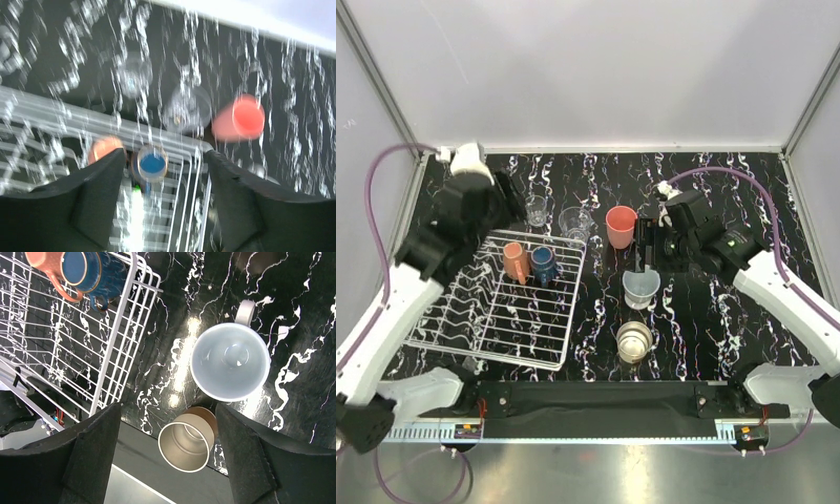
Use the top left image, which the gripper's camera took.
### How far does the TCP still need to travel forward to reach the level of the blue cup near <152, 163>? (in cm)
9.0 cm

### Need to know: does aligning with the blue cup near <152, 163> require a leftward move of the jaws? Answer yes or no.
yes

